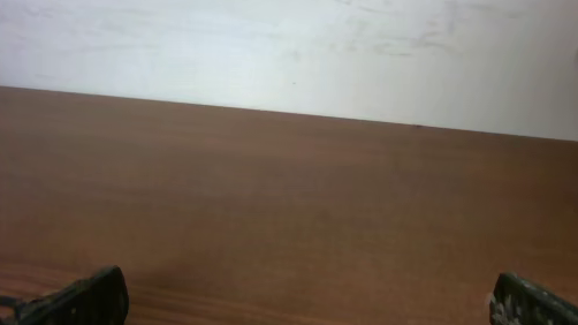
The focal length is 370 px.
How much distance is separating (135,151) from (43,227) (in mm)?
159

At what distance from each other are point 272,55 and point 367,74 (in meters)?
0.155

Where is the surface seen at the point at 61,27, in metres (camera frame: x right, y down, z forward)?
(-0.375, -0.224, 0.630)

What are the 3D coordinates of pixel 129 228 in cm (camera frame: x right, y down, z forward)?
(-15.6, 6.5, 37.8)

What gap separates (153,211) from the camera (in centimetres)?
40.2

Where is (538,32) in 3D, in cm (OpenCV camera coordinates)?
(36.0, -18.7, 50.9)

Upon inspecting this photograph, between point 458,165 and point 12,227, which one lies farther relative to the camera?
point 458,165

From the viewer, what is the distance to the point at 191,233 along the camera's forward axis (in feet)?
1.222

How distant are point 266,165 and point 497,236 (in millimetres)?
279

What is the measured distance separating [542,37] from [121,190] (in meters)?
0.599

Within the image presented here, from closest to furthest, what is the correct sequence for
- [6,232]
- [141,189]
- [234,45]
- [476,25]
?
1. [6,232]
2. [141,189]
3. [476,25]
4. [234,45]

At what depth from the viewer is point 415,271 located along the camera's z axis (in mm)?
335

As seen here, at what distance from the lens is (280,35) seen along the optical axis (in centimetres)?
57.5

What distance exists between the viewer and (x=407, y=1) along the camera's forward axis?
1.707 feet

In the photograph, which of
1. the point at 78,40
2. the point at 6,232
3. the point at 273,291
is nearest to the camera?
the point at 273,291

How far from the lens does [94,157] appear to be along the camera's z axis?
49.3 cm

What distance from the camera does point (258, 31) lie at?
57.9cm

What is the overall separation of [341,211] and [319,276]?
0.097m

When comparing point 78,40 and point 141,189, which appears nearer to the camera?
point 141,189

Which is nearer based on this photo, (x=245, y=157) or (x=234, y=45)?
(x=245, y=157)

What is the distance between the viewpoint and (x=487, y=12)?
1.667ft

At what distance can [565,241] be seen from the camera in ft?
1.222

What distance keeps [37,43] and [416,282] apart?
70.2 cm
